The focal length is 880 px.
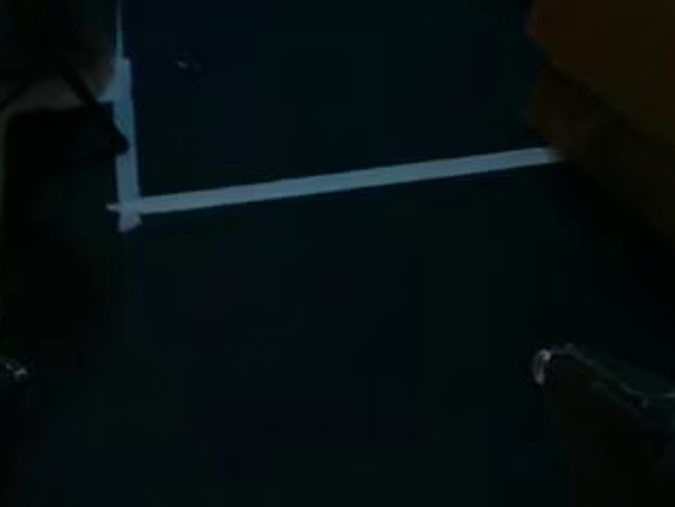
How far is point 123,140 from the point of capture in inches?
53.47

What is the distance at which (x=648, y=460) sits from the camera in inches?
3.49

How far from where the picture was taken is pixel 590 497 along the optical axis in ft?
0.331

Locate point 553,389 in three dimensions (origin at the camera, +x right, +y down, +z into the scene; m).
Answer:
(0.026, 0.017, 0.112)

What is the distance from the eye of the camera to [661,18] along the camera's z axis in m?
1.070

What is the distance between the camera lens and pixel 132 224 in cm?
123.1

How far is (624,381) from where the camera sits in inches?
3.83

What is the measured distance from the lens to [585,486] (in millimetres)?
103

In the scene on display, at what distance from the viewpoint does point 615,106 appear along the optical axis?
117.4cm

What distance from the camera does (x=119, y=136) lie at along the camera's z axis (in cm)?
136.0
